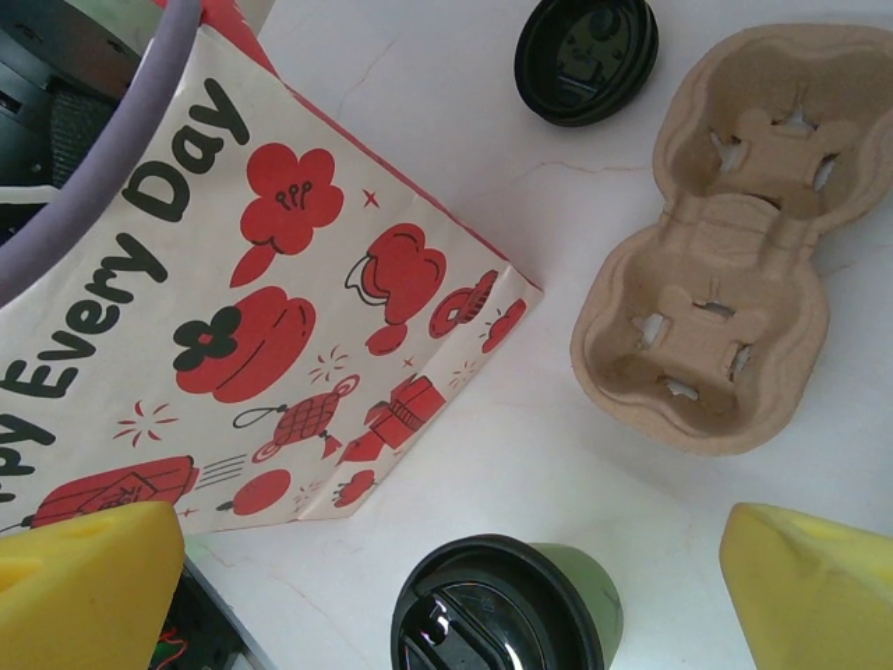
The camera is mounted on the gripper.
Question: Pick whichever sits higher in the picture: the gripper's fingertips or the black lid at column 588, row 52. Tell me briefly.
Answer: In the picture, the black lid at column 588, row 52 appears higher than the gripper's fingertips.

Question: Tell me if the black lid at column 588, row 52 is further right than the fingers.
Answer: yep

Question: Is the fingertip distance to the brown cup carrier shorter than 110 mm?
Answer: nope

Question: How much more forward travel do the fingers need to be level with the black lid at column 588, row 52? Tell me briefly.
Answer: 334 mm in the pointing direction.

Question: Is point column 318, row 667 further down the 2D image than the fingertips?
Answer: Yep.

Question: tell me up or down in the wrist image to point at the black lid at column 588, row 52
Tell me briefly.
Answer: Up.

